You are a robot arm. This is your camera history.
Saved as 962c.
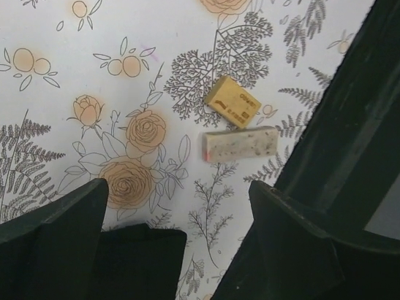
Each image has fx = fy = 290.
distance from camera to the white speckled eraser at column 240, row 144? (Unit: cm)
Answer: 20.2 centimeters.
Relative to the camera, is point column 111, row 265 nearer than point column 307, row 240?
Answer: No.
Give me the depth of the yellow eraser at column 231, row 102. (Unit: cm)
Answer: 18.9 centimeters.
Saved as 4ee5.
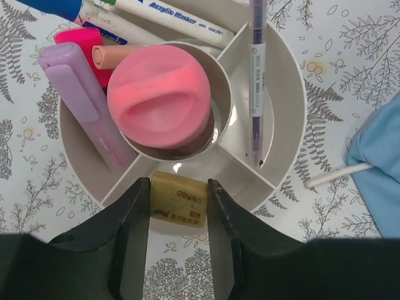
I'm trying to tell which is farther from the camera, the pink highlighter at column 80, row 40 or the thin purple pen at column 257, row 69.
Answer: The thin purple pen.
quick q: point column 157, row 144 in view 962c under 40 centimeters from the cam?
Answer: Yes.
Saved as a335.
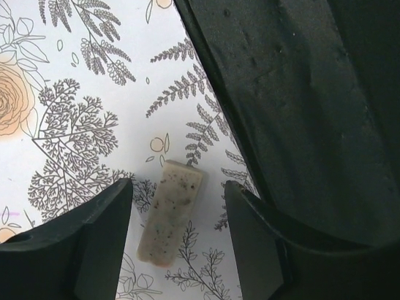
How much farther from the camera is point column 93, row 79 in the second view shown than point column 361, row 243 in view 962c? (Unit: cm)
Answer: 8.1 centimeters.
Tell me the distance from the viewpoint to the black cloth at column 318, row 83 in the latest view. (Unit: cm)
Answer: 14.9 centimeters.
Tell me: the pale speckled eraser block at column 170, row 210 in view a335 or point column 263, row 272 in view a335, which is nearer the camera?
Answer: Point column 263, row 272 in view a335.
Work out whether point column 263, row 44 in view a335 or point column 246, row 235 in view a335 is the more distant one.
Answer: Point column 263, row 44 in view a335.
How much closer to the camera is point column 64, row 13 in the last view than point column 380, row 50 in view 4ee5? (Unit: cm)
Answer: 12.0 centimeters.
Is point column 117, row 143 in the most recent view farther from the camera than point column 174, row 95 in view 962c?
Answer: No.
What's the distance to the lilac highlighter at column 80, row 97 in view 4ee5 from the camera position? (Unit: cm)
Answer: 15.2 centimeters.
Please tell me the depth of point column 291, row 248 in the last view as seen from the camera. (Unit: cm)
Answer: 6.5 centimeters.
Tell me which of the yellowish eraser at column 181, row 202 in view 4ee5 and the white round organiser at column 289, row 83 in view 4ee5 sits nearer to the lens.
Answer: The yellowish eraser.
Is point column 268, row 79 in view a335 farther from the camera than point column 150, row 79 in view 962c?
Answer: No.
